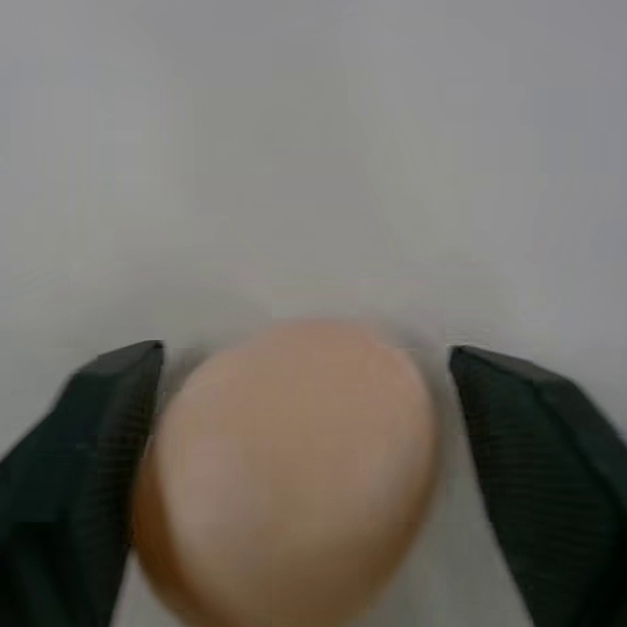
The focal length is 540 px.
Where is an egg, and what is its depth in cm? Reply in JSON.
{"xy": [282, 493], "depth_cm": 7.1}
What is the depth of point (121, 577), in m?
0.077
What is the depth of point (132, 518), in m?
0.081
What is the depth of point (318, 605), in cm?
7.2
